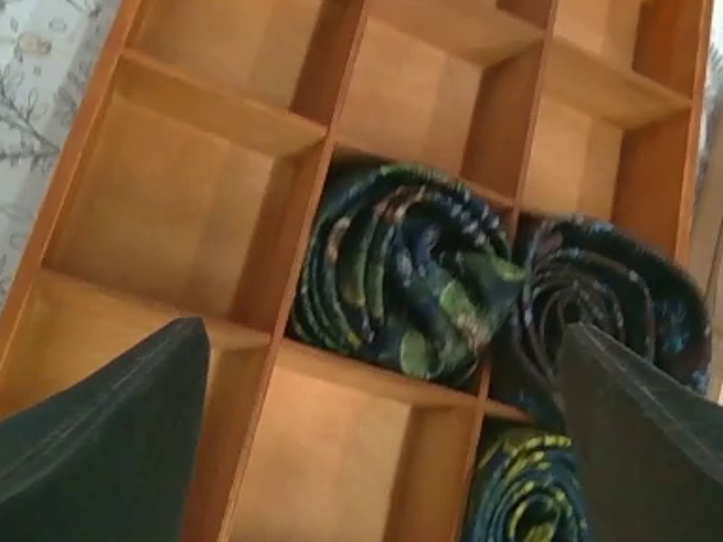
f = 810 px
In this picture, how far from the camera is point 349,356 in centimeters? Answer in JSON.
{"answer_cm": 30}

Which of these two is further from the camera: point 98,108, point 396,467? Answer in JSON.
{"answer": "point 396,467"}

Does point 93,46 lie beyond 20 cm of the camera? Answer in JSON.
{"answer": true}

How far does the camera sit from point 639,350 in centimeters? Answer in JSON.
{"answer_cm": 32}

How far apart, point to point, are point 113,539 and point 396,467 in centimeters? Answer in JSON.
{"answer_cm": 25}

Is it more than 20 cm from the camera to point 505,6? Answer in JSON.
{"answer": true}

